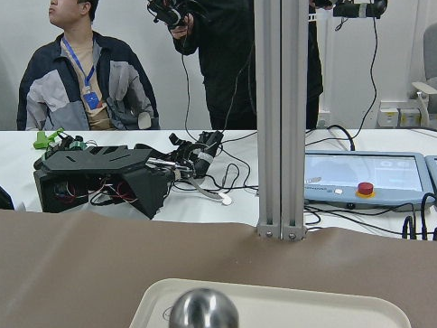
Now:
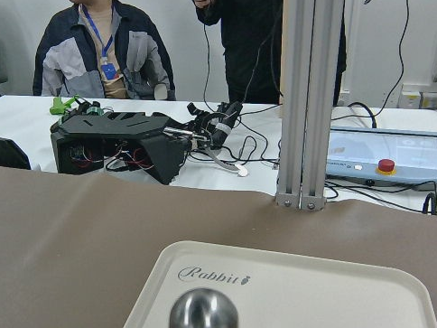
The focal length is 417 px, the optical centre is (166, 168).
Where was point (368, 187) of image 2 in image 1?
[350, 210]
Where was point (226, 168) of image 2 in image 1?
[210, 197]
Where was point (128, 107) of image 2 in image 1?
[111, 140]
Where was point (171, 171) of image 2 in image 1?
[155, 203]
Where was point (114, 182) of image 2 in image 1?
[98, 219]
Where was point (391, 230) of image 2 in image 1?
[371, 257]
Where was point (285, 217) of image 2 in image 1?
[268, 248]
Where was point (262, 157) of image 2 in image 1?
[245, 184]
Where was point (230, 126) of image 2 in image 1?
[212, 155]
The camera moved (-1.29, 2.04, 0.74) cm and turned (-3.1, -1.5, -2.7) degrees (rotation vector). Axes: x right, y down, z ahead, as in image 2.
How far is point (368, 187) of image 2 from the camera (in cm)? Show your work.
Match in image 1: (350, 210)
Lens distortion: small
Corrected for the turn = (350, 210) rotated by (3.1, 1.5, 2.7) degrees = (361, 197)
Parallax in y = 197 − 187 = 10 px
Pixels from centre = 197 − 168 = 29 px
Depth = (focal length × move down − pixels from centre × move ahead) ÷ parallax = (417 × 2.04 − 29 × 0.74) ÷ 10 = (850.68 − 21.46) ÷ 10 = 829.22 ÷ 10 = 82.9 cm
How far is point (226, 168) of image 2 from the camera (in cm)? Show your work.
Match in image 1: (210, 197)
Lens distortion: small
Corrected for the turn = (210, 197) rotated by (3.1, 1.5, 2.7) degrees = (220, 177)
Parallax in y = 177 − 168 = 9 px, too small to triangulate
Estimated depth ≈ 97.6 cm
